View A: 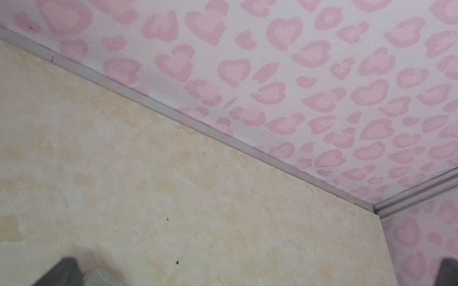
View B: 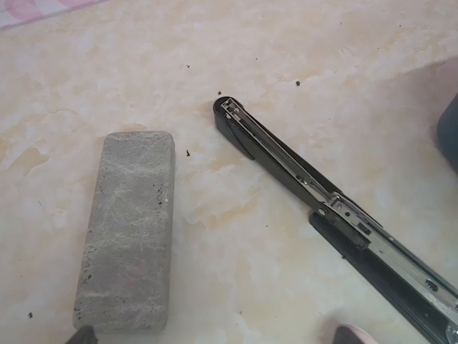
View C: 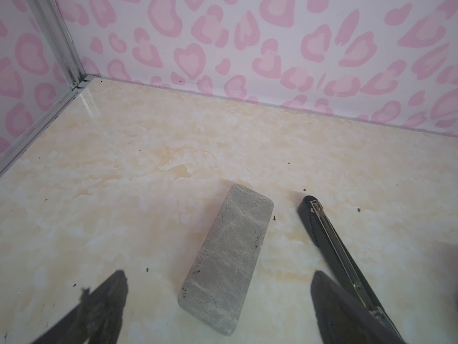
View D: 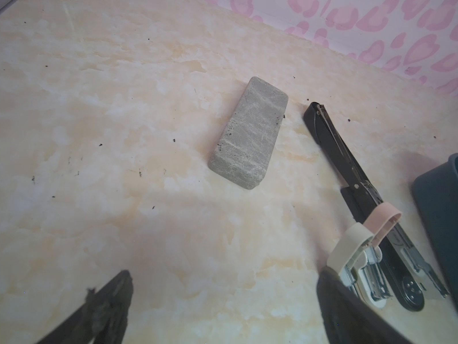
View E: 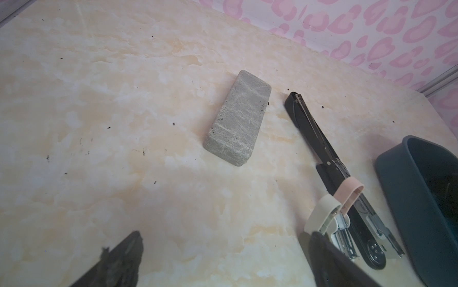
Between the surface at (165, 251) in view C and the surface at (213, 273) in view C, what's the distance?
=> 7.6 centimetres
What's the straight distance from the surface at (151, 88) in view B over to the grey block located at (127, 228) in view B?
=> 17.6 centimetres
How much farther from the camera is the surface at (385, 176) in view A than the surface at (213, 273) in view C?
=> 70.0 centimetres
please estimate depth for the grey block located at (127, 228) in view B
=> 24.2 centimetres
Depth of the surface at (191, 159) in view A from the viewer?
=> 64.3 centimetres
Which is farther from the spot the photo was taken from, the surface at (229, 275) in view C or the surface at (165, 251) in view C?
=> the surface at (165, 251) in view C
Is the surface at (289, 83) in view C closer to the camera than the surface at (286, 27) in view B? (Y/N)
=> N
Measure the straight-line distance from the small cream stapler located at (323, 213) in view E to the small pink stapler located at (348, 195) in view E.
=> 5.2 centimetres
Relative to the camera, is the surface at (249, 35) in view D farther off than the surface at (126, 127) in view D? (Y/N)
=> Y
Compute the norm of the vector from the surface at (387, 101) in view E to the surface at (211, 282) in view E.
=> 65.9 centimetres
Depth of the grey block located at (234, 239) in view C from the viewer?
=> 23.9 centimetres
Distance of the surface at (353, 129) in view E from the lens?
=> 40.3 centimetres
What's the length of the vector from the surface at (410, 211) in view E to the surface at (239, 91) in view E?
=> 32.9 centimetres
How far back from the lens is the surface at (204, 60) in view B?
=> 37.3 centimetres
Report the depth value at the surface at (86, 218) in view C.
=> 25.8 centimetres
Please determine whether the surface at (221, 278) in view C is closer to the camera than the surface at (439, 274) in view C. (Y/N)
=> Y
